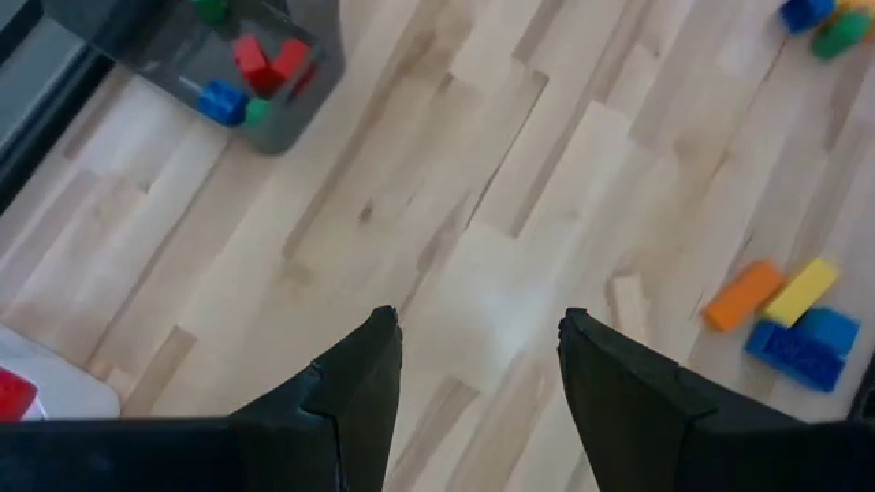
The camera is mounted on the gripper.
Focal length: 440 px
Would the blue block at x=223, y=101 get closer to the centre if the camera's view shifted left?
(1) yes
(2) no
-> (1)
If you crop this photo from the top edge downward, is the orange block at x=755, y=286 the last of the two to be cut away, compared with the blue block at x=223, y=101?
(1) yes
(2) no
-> (1)
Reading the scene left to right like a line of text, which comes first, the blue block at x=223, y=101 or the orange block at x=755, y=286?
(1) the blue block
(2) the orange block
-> (1)
